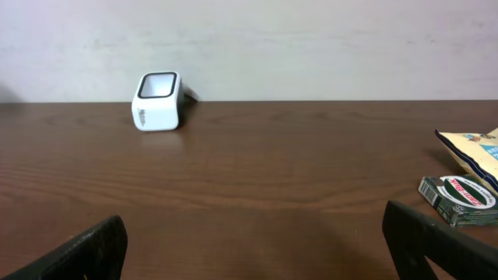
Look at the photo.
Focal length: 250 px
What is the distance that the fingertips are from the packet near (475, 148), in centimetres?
38.7
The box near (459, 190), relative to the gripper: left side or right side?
right
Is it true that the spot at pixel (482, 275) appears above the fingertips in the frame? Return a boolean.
false
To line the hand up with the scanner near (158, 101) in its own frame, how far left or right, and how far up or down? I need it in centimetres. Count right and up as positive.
[-17.4, -6.6]
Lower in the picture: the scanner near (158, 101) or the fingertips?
the fingertips
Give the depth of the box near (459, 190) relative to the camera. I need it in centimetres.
29.8
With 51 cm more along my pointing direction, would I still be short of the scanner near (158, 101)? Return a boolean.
false
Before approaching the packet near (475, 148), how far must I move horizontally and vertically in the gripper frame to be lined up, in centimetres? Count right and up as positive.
[30.2, -7.8]
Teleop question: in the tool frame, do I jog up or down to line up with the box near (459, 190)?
down
